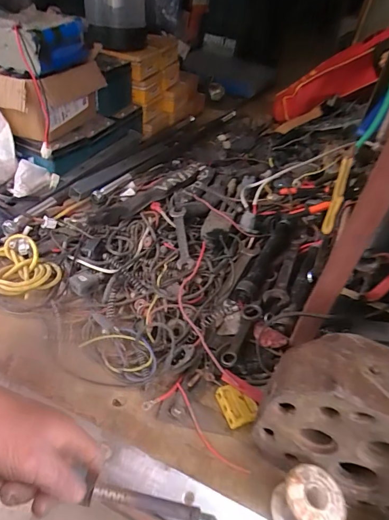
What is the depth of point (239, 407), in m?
0.42
